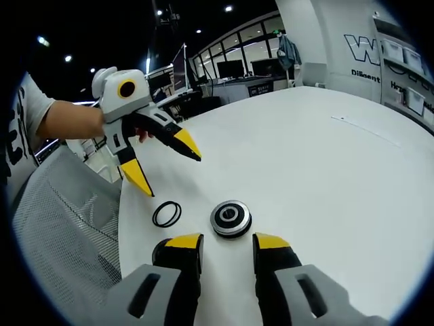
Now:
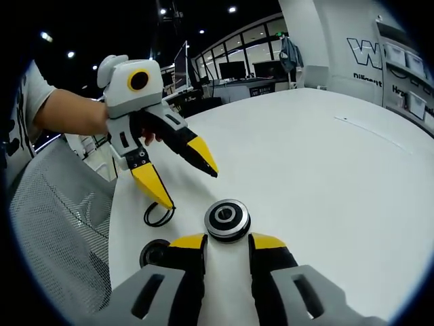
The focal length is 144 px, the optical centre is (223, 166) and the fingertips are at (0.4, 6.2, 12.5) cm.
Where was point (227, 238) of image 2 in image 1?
[231, 235]
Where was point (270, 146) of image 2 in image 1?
[269, 148]
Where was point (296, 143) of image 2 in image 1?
[294, 145]
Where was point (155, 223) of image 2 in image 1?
[164, 224]
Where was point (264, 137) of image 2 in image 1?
[262, 139]
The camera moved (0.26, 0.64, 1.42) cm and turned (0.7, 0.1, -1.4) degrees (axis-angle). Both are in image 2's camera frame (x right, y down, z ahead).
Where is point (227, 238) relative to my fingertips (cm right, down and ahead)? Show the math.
Match in image 1: (231, 235)
Lens distortion: small
Corrected for the turn = (231, 235) rotated by (-0.7, -0.1, 1.4) degrees = (229, 237)
Disparity in x = 229 - 227 = 2 px, too small to triangulate
Depth by eye ~ 11.4 cm
Right of the camera ~ 0.4 cm
Down from the camera ~ 6.2 cm
From the fingertips = (right, down, depth) - fingertips = (0.4, 6.2, 11.4) - (0.4, 6.2, 12.5) = (0.0, 0.0, -1.1) cm
If I closed now, would that point be between the fingertips? yes
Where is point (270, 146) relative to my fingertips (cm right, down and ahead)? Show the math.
Match in image 1: (269, 148)
Lens distortion: small
Corrected for the turn = (269, 148) rotated by (-0.7, -0.1, 1.4) degrees = (269, 151)
Disparity in y = 151 - 146 = 5 px, too small to triangulate
Depth by eye ~ 24.4 cm
Right of the camera ~ 8.5 cm
Down from the camera ~ -3.6 cm
From the fingertips = (right, down, depth) - fingertips = (8.5, -3.6, 24.4) - (0.4, 6.2, 12.5) = (8.1, -9.8, 11.9) cm
If I closed now, would that point be between the fingertips? no
